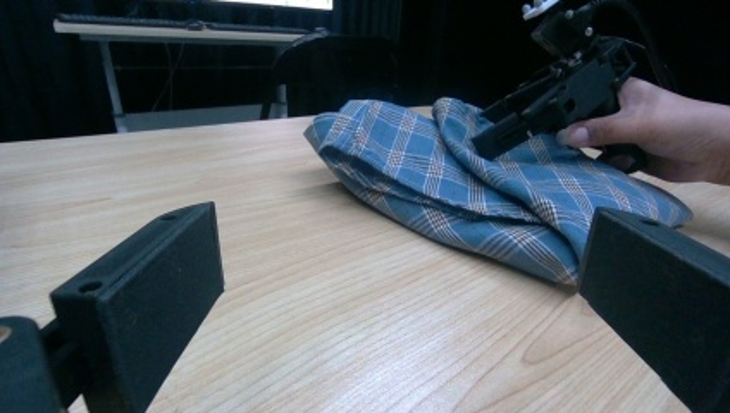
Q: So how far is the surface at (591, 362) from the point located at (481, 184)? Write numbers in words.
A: fourteen centimetres
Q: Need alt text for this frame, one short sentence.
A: A hand holds a black gripper device against a crumpled blue plaid cloth on a light wood-grain table.
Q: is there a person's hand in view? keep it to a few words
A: Yes, at the right edge
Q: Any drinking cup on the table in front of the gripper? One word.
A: No
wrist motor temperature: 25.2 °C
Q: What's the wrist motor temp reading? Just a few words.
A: 25.2 °C
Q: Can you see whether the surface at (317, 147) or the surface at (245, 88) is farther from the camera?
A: the surface at (245, 88)
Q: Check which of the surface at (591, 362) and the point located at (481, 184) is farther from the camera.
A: the point located at (481, 184)
